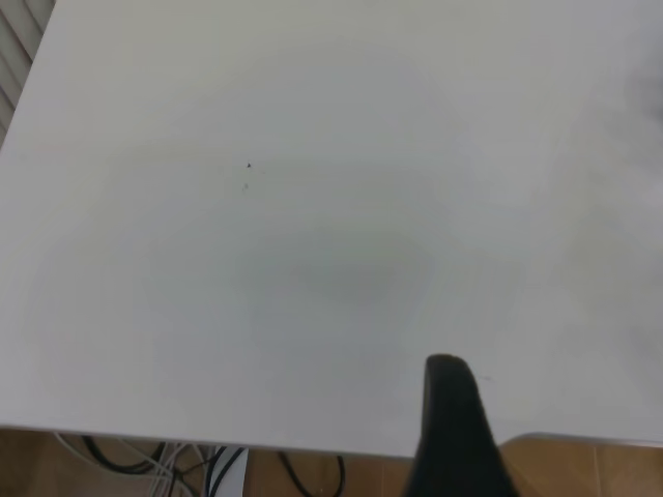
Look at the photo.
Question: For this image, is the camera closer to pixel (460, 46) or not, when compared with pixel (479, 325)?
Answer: no

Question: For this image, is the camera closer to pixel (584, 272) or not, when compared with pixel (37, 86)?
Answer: yes

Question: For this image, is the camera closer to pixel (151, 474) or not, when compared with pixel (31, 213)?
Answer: no

